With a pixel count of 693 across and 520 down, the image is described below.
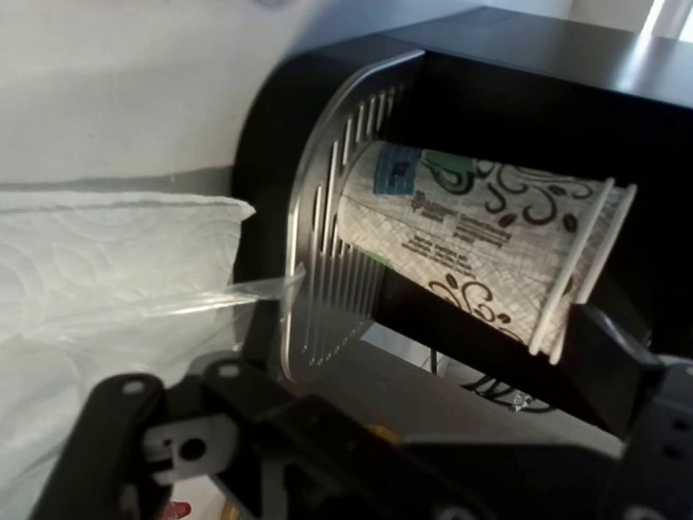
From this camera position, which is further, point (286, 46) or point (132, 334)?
point (286, 46)

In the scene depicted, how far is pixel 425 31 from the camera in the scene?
1.130 ft

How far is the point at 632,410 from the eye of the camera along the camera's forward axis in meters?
0.129

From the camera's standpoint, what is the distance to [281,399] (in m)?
0.101

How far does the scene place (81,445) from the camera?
0.288 feet

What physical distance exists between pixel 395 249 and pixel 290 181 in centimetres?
6.3

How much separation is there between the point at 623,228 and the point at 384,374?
0.840ft

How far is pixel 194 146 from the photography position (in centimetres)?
22.4

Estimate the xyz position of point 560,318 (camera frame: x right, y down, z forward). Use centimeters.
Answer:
(8.7, 2.4, 22.1)

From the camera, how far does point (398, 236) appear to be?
0.841 feet

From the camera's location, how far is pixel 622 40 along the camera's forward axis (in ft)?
1.288

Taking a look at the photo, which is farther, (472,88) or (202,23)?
(472,88)

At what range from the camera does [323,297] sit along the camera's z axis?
29.8 cm

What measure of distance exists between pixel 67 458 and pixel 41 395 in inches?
5.30

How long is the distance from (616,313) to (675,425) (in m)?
0.223

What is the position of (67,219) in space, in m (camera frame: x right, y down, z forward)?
(-0.097, -0.014, 0.179)

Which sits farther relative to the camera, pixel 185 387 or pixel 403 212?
pixel 403 212
